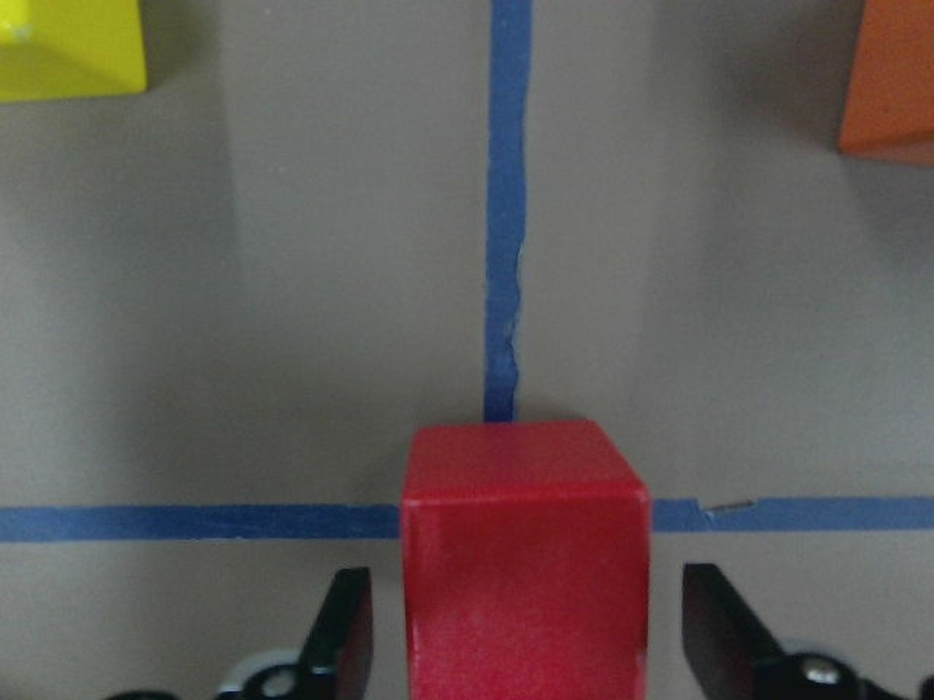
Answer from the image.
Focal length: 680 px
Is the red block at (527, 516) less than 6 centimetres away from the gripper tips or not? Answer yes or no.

yes

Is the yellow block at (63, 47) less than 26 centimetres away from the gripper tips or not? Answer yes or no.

yes

